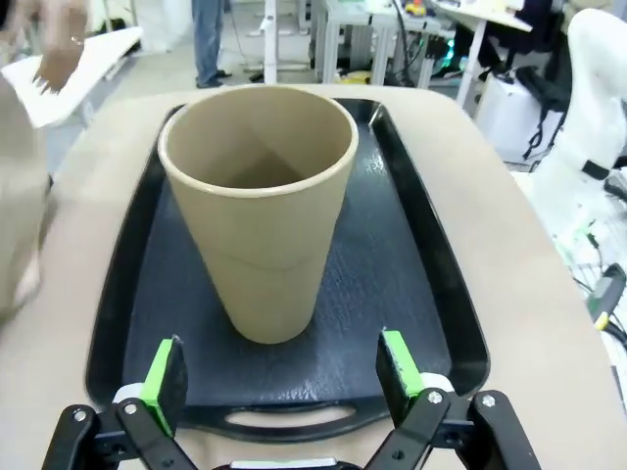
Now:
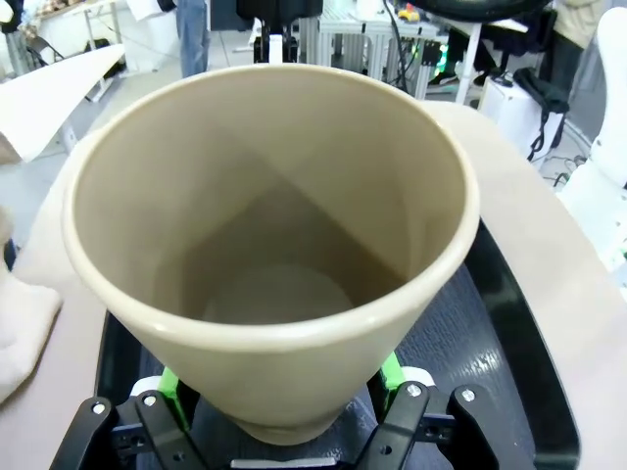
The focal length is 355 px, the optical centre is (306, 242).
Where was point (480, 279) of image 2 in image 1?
[415, 227]
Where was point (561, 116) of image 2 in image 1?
[561, 114]
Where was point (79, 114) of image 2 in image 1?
[96, 90]
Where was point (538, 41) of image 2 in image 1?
[544, 41]
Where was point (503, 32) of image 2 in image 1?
[507, 30]
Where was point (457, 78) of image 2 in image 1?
[461, 73]
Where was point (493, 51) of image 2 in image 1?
[498, 48]
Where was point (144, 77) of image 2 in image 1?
[158, 58]
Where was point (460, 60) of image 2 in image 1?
[466, 55]
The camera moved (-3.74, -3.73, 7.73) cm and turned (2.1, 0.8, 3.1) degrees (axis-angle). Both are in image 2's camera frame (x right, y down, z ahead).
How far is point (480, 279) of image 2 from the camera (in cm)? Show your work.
Match in image 1: (415, 227)
Lens distortion: too large to triangulate
Depth by eye ≈ 25.9 cm
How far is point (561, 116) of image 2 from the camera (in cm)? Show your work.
Match in image 1: (561, 114)
Lens distortion: too large to triangulate
Depth by eye ≈ 156.1 cm
